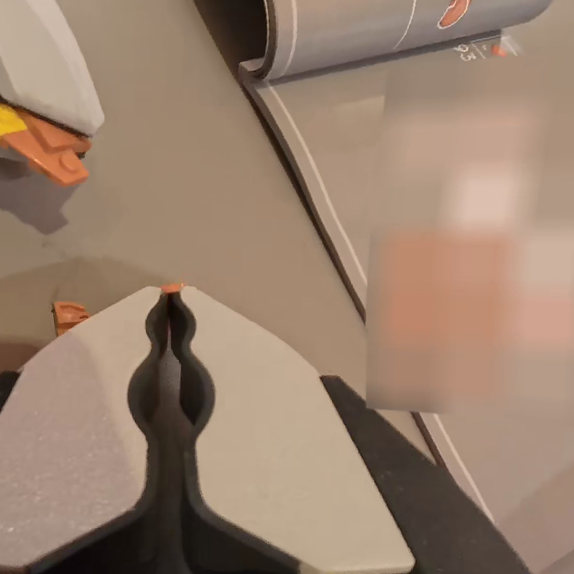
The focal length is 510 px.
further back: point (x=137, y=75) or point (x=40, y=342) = point (x=137, y=75)
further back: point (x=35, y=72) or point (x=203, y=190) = point (x=203, y=190)
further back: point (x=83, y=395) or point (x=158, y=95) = point (x=158, y=95)
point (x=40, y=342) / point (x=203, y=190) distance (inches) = 3.0
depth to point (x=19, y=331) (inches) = 5.4
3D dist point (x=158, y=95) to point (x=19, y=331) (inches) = 4.0
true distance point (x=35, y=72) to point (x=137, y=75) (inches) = 3.3
